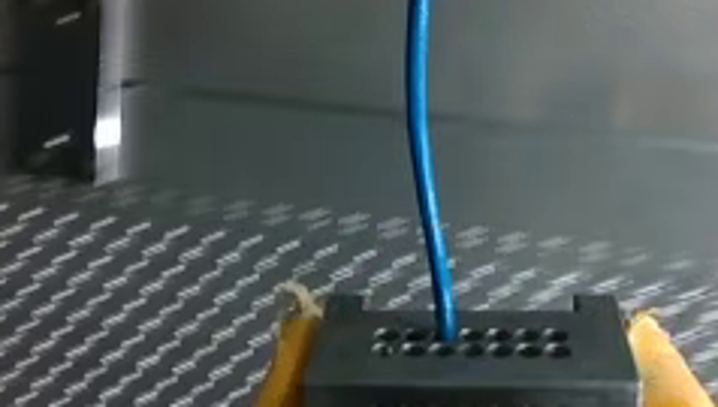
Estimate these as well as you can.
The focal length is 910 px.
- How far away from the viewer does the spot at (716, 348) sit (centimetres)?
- 41.4 centimetres.
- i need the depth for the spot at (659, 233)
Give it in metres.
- Roughly 0.413 metres.
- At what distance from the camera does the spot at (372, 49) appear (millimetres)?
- It's about 433 millimetres away.
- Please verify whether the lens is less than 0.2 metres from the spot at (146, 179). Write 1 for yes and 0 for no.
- 0
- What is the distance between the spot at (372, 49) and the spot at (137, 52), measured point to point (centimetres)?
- That's roughly 11.9 centimetres.
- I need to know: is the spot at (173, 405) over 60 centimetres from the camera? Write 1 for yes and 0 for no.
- 0
